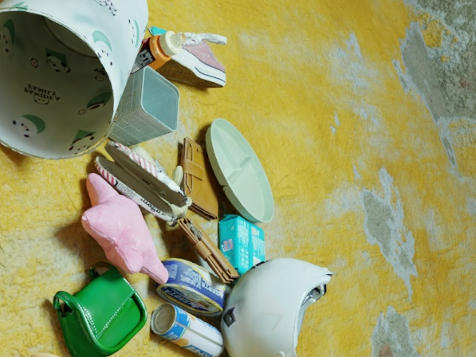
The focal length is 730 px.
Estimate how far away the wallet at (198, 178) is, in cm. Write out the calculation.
Edge pixels: (184, 138), (209, 218)
True size ≈ 15.7 cm
Size in the image = √((209 − 184)² + (218 − 138)²) = 84 px
Depth = focal length × true size ÷ size in the image = 730 × 15.7 ÷ 84 = 136.4 cm
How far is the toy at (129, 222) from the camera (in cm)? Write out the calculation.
Edge pixels: (86, 179), (165, 282)
True size ≈ 19.7 cm
Size in the image = √((165 − 86)² + (282 − 179)²) = 130 px
Depth = focal length × true size ÷ size in the image = 730 × 19.7 ÷ 130 = 110.6 cm
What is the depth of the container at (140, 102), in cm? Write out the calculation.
Edge pixels: (145, 67), (145, 141)
True size ≈ 12.3 cm
Size in the image = 141 − 67 = 74 px
Depth = focal length × true size ÷ size in the image = 730 × 12.3 ÷ 74 = 121.3 cm
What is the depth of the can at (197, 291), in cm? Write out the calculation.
Edge pixels: (162, 261), (228, 293)
True size ≈ 12.2 cm
Size in the image = √((228 − 162)² + (293 − 261)²) = 73 px
Depth = focal length × true size ÷ size in the image = 730 × 12.2 ÷ 73 = 122.0 cm
